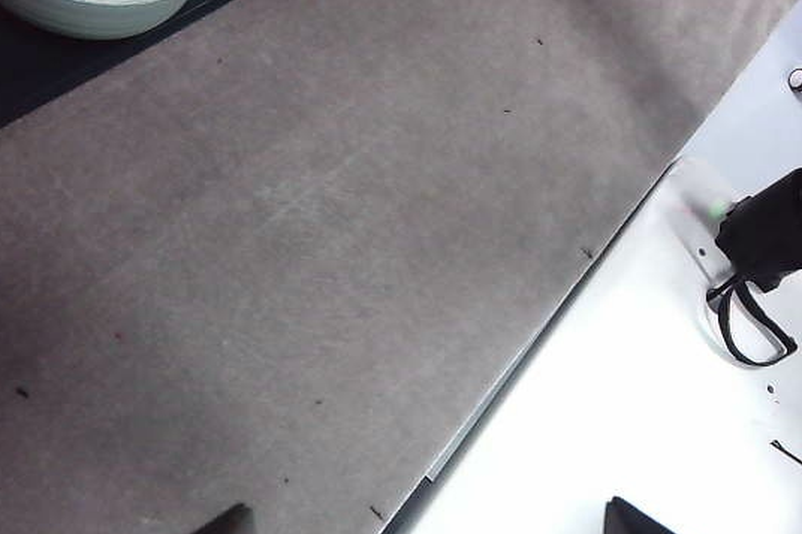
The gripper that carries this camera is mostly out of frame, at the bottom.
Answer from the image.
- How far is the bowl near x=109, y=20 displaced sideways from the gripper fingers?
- 0.143 m to the left or so.
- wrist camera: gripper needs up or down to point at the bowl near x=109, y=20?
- Head up to aim at the bowl near x=109, y=20.
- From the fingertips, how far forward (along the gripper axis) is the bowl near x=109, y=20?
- 0.230 m in the pointing direction.
